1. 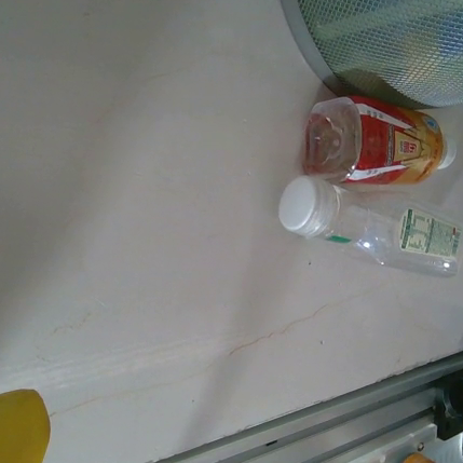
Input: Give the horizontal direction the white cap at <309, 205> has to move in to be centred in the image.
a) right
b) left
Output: b)
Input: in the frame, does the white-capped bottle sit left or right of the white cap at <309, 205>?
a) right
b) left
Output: a)
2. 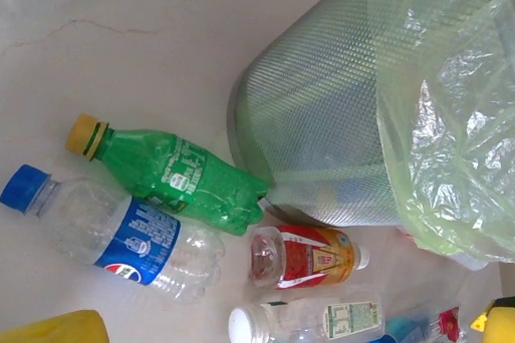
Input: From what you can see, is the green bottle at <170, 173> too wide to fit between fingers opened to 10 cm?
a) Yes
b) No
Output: b)
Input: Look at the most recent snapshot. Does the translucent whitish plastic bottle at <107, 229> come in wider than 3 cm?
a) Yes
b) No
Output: a)
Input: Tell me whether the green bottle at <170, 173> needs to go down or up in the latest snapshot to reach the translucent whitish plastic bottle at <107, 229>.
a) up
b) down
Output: b)
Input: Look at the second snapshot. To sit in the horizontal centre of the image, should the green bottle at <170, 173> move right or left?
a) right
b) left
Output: a)
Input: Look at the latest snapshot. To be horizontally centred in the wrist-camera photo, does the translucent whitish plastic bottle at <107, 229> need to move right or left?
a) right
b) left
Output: a)
